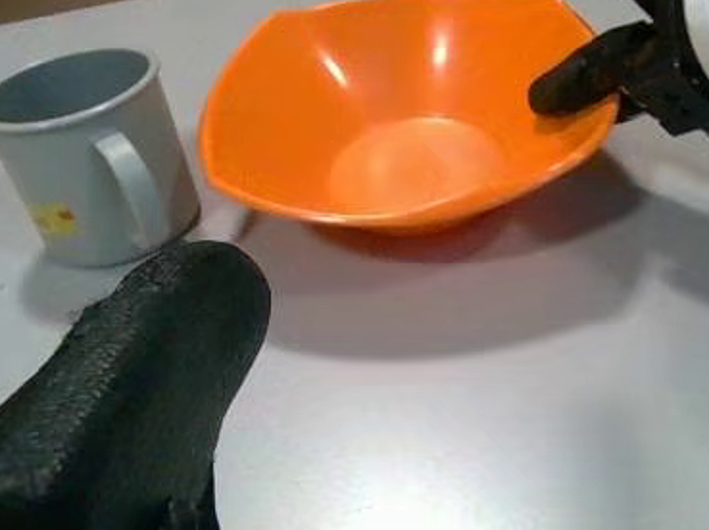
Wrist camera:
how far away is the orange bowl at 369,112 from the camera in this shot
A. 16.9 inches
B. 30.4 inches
A.
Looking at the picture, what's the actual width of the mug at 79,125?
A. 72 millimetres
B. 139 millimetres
A.
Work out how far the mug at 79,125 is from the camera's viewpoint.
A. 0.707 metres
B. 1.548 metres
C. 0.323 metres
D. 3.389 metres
C.
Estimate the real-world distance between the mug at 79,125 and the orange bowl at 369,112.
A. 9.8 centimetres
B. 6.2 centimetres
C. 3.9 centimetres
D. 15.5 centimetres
D.
